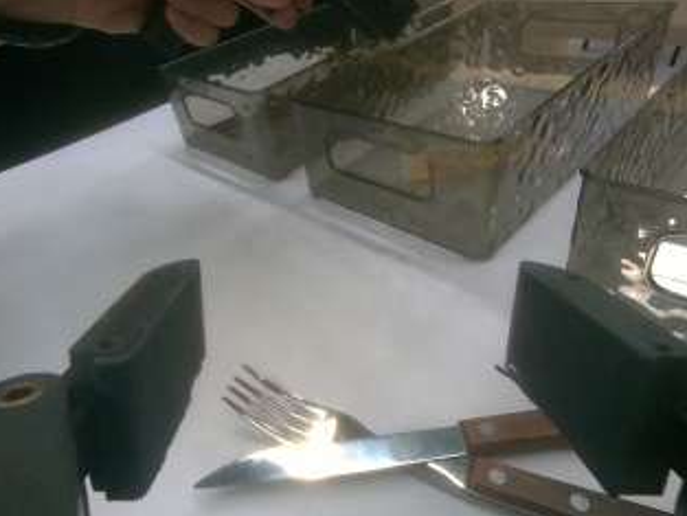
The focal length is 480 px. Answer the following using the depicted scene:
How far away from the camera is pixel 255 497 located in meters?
0.19

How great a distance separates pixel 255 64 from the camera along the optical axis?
19.85 inches

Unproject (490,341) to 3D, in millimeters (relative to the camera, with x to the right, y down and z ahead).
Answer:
(72, 41, 239)

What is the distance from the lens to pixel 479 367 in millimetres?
228

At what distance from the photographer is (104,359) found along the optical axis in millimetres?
62

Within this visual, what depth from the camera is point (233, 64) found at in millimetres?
484

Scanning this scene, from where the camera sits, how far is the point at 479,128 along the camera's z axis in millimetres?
414

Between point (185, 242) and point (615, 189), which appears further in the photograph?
point (185, 242)

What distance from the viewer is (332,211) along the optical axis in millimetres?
345

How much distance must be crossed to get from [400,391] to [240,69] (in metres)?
0.40

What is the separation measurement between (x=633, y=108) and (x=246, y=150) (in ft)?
1.01

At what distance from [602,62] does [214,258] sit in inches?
10.83

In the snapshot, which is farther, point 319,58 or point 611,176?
point 319,58

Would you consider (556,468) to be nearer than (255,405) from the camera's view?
Yes

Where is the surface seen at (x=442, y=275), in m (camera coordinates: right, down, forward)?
(0.057, 0.010, 0.279)

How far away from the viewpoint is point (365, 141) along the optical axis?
290 millimetres

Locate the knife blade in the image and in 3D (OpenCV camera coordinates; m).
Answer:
(332, 455), at (-0.005, 0.080, 0.194)

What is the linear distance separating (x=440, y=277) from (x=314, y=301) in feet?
0.24

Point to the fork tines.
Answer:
[273, 407]
